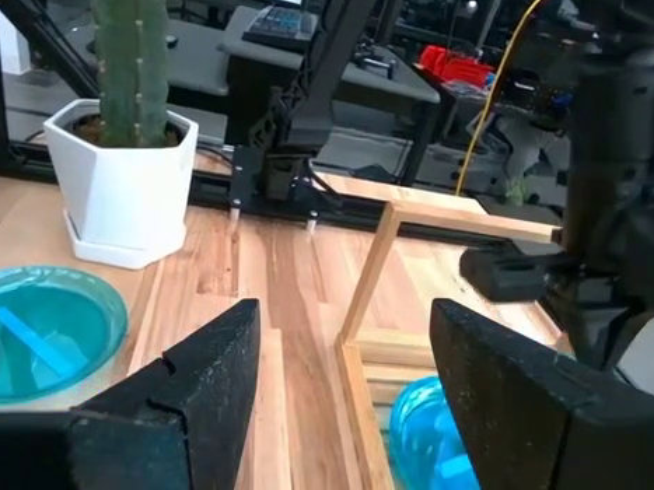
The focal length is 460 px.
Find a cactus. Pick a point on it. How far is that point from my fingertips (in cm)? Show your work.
Where the fingertips would meet: at (352, 316), depth ≈ 10.9 cm
Cactus: at (129, 6), depth ≈ 37.5 cm
Forward = object depth - fingertip depth = 37.5 - 10.9 = 26.6 cm
Right of the fingertips ≈ -15.9 cm
Down from the fingertips ≈ -21.1 cm
Distance = √(forward² + right² + down²) = √(26.6² + (-15.9)² + (-21.1)²) = 37.5 cm
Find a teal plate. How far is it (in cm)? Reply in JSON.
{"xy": [11, 336], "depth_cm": 37.2}
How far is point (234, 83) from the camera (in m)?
0.904
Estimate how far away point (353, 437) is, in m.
0.371
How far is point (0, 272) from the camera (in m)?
0.415
